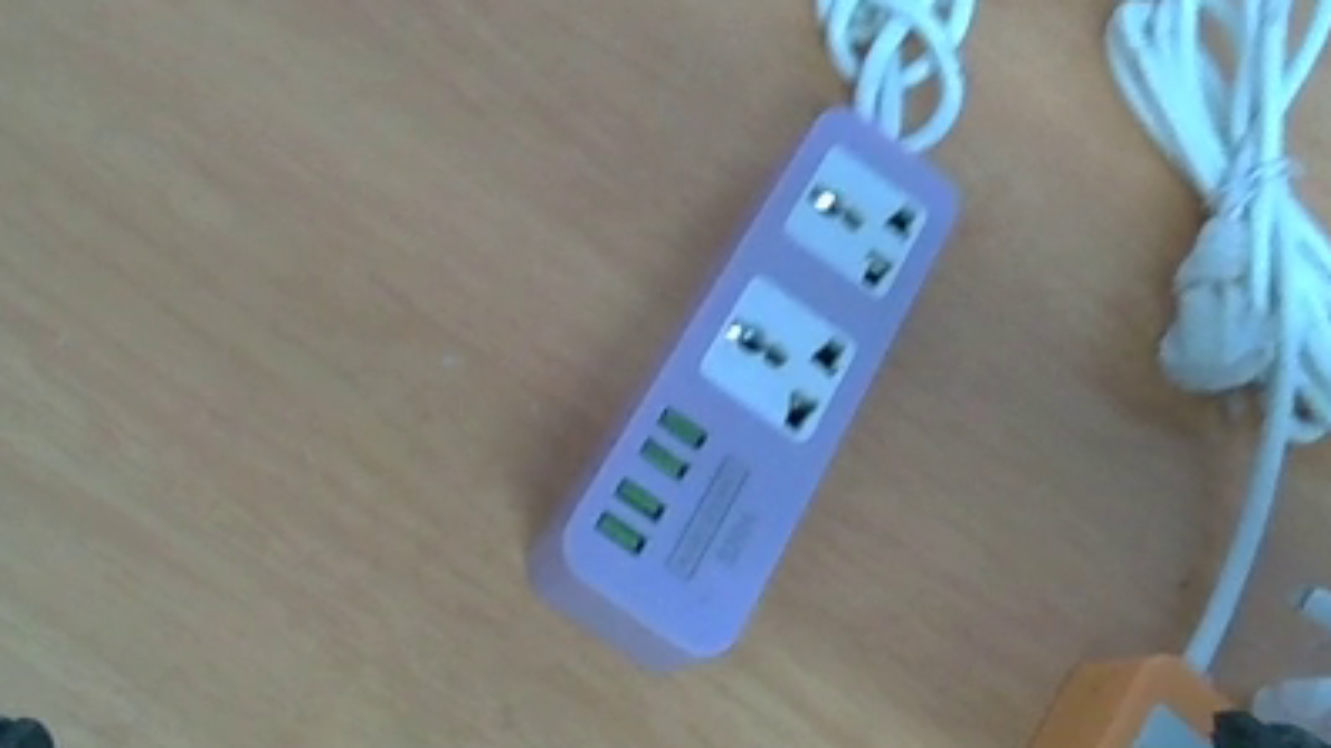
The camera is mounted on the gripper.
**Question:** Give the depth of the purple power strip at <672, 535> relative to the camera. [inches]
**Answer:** 12.3in

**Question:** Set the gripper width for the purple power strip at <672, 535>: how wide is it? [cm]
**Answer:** 4.9cm

